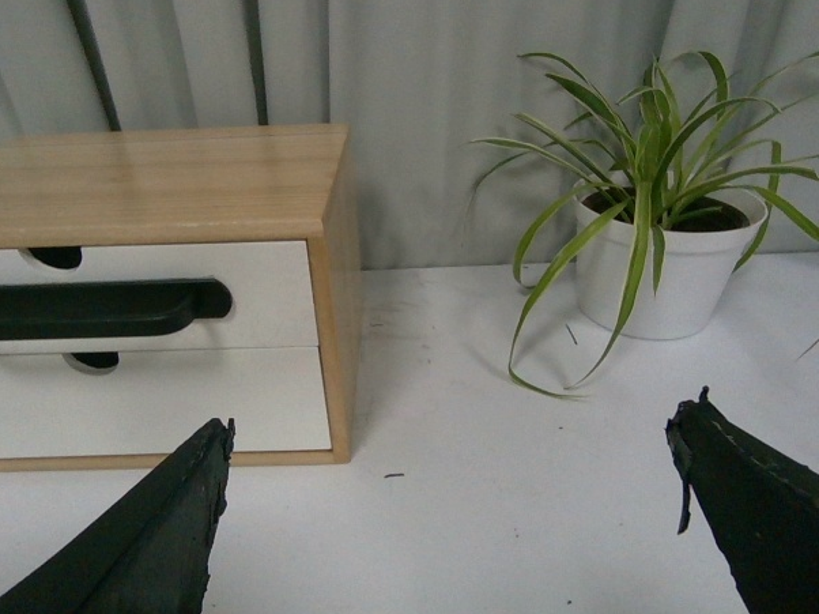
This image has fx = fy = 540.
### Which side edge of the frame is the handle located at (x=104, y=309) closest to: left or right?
Left

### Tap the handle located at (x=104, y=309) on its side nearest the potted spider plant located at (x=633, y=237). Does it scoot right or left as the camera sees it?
Left

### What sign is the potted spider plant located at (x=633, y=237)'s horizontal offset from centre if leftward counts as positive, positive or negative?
Negative

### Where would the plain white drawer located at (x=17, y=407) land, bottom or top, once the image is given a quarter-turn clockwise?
Top

